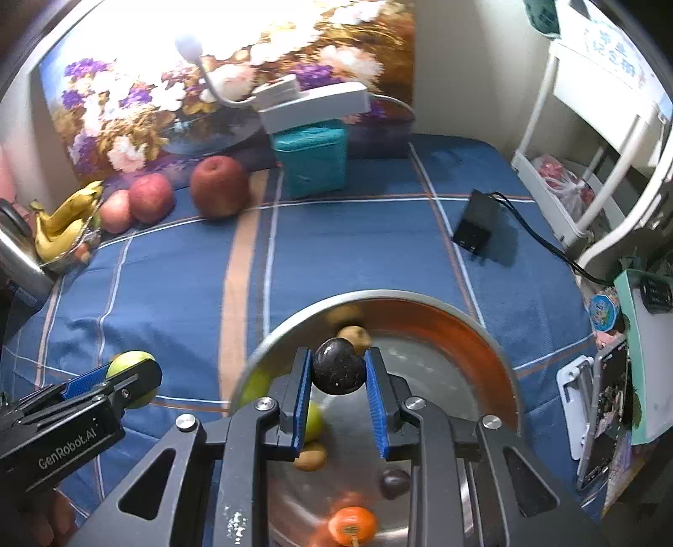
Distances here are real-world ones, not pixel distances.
How far from the spot at pixel <369, 200> is the spot at pixel <334, 434>? 25.8 centimetres.
the depth at the spot at pixel <334, 434>? 18.9 centimetres.
Tell me if the spot at pixel <380, 310> is beyond 50 centimetres from the camera. Yes or no? No.
If I'm looking through this camera, how far away is the spot at pixel <369, 200>? 30.2 centimetres.
Which lies at the greater depth: the spot at pixel <407, 453> or the spot at pixel <298, 249>? The spot at pixel <298, 249>.
Looking at this photo, what's the depth of the spot at pixel <434, 422>? 6.8 centimetres.
The spot at pixel <218, 442> is how far from the camera? 6.4 centimetres.
